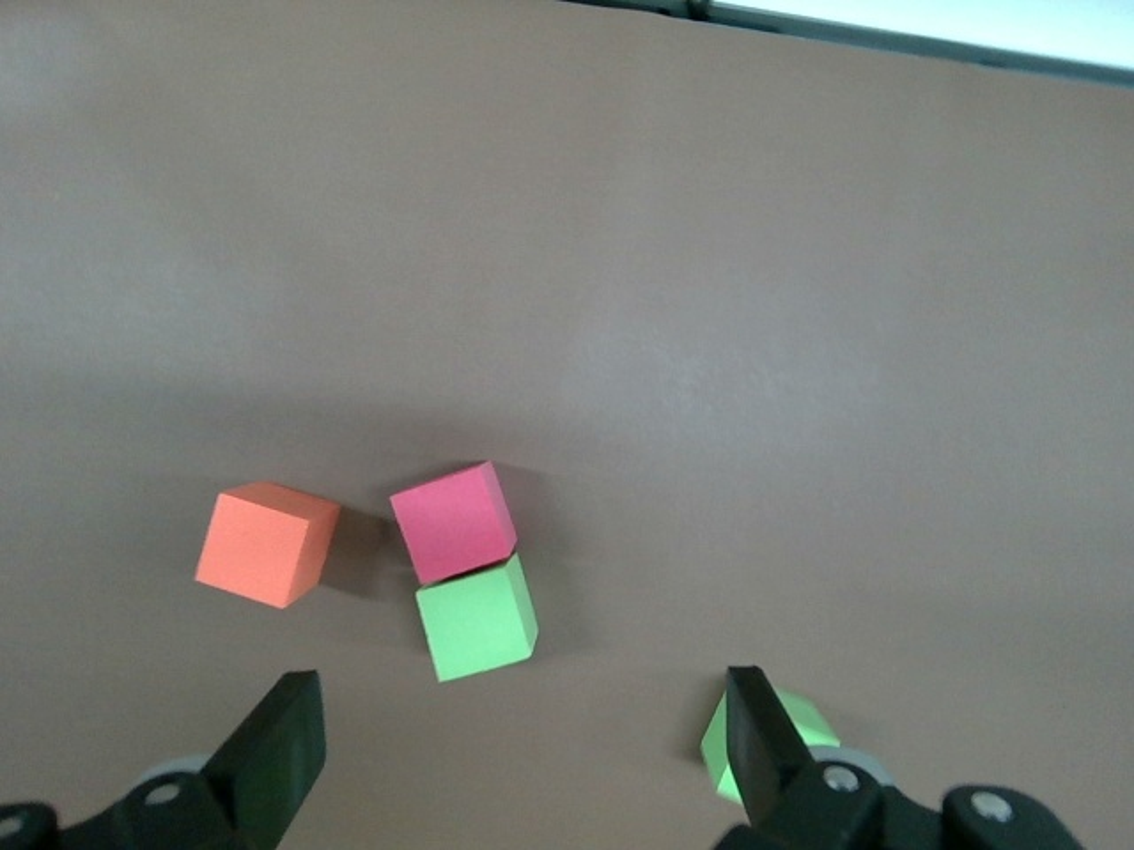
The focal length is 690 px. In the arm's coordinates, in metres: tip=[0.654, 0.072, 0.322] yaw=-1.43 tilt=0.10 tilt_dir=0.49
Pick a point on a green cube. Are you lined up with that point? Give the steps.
Green cube: pixel (821, 734)
Where the gripper would land: (567, 502)
Offset right in the picture ≈ 0.160 m
Offset up in the picture ≈ -0.143 m
Picture right, in the arm's axes = (cos(yaw), sin(yaw)) = (cos(-1.43), sin(-1.43)) = (0.140, -0.990)
Picture up, in the arm's axes = (-sin(yaw), cos(yaw)) = (0.990, 0.140)
Move = offset right × picture right + offset up × picture up = 0.160 × (0.140, -0.990) + (-0.143) × (0.990, 0.140) = (-0.119, -0.178) m
Target = tip + move = (0.654, 0.072) + (-0.119, -0.178) = (0.535, -0.106) m
Length of the move = √((-0.119)² + (-0.178)²) = 0.214 m
Lined up (within 0.02 m)? 0.214 ≥ 0.02, so no
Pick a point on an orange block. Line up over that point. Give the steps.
Orange block: pixel (270, 530)
Where the gripper would land: (567, 502)
Offset right in the picture ≈ -0.183 m
Offset up in the picture ≈ -0.008 m
Picture right, in the arm's axes = (cos(yaw), sin(yaw)) = (cos(-1.43), sin(-1.43)) = (0.140, -0.990)
Picture up, in the arm's axes = (-sin(yaw), cos(yaw)) = (0.990, 0.140)
Move = offset right × picture right + offset up × picture up = -0.183 × (0.140, -0.990) + (-0.008) × (0.990, 0.140) = (-0.034, 0.180) m
Target = tip + move = (0.654, 0.072) + (-0.034, 0.180) = (0.620, 0.252) m
Length of the move = √((-0.034)² + 0.180²) = 0.183 m
Lined up to begin with (within 0.02 m)? 0.183 ≥ 0.02, so no
